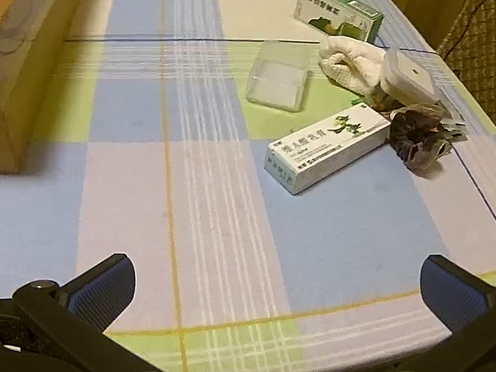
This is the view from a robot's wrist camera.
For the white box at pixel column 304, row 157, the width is 4.6 centimeters.
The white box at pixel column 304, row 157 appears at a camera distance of 36.2 centimeters.
